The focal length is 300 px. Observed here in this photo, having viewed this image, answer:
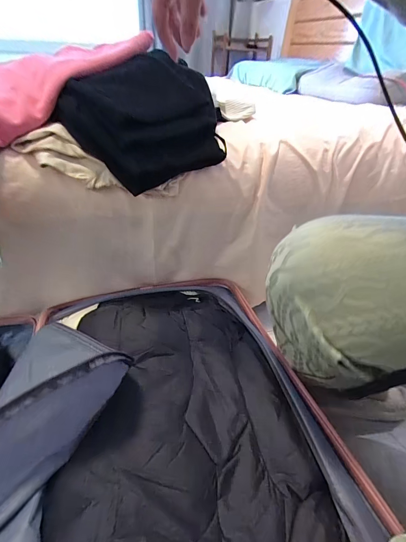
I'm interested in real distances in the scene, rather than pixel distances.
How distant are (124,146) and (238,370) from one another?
0.419 meters

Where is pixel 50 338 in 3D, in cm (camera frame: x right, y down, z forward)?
(-26.5, 11.7, 51.9)

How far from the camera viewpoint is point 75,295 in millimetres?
625

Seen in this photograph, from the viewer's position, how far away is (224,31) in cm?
225.0

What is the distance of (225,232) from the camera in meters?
0.648

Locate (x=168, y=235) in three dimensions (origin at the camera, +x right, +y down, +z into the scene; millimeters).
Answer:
(-72, -74, 621)

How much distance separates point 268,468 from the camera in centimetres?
41.3

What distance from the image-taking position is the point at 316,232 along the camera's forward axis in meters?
0.345

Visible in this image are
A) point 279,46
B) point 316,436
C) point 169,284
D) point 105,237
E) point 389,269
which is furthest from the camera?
point 279,46

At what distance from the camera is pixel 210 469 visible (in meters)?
0.413

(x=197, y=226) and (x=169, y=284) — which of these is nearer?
(x=197, y=226)

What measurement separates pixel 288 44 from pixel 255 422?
2475 millimetres

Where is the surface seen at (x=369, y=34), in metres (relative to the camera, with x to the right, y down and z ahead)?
(0.716, -1.014, 1.283)

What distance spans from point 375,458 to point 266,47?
264.9 cm

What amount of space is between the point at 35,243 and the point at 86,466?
1.214 feet

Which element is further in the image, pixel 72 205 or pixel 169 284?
pixel 169 284

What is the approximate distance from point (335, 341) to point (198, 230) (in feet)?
1.228

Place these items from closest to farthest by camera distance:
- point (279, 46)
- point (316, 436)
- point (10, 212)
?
point (316, 436), point (10, 212), point (279, 46)

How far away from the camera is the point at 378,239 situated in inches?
12.93

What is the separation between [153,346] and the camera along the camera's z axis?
536 mm

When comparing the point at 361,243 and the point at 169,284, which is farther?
the point at 169,284

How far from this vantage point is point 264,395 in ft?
1.591

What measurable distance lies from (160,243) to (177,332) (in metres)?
0.190
